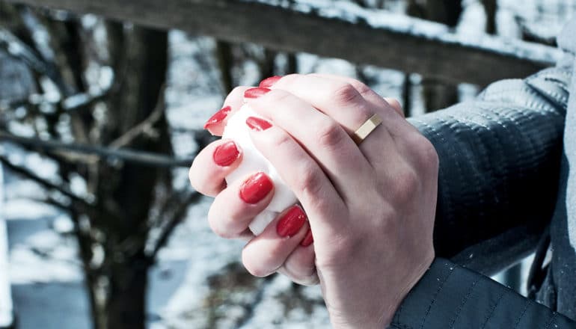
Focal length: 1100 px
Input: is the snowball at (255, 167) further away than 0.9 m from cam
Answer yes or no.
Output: No.
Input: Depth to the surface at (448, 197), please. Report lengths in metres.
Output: Maybe 0.812 m.
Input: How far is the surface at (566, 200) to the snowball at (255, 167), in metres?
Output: It comes to 0.262 m.
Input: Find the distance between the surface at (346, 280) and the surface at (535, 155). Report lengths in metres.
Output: That's roughly 0.272 m.
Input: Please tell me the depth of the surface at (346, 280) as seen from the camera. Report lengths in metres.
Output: Roughly 0.662 m from the viewpoint.
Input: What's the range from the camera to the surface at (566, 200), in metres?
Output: The camera is 0.812 m from the surface at (566, 200).
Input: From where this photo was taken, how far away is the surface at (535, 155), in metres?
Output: About 0.867 m from the camera.
